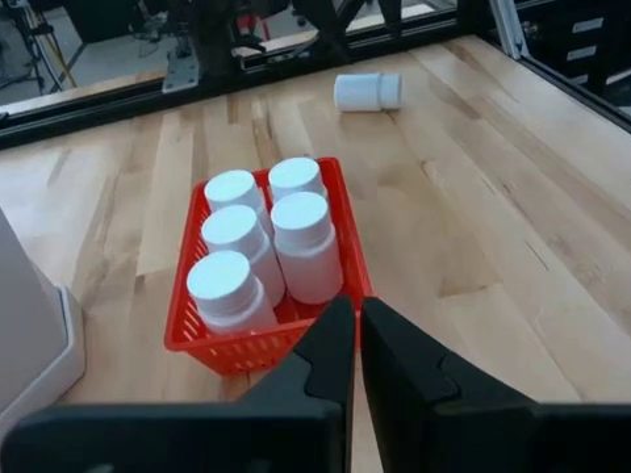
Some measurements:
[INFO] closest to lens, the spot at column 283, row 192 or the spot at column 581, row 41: The spot at column 283, row 192.
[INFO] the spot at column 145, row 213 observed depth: 0.413m.
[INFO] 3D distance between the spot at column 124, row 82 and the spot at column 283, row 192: 0.522m.
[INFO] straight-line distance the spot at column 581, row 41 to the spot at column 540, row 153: 0.384m.
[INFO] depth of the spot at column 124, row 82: 0.669m.
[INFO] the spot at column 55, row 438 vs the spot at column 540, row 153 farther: The spot at column 540, row 153.
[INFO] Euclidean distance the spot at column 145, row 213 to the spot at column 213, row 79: 0.254m.
